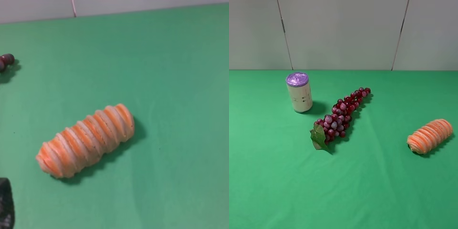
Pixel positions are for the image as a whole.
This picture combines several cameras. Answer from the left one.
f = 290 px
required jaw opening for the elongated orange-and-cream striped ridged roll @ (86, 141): 59 mm
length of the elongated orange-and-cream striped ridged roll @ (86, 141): 141 mm
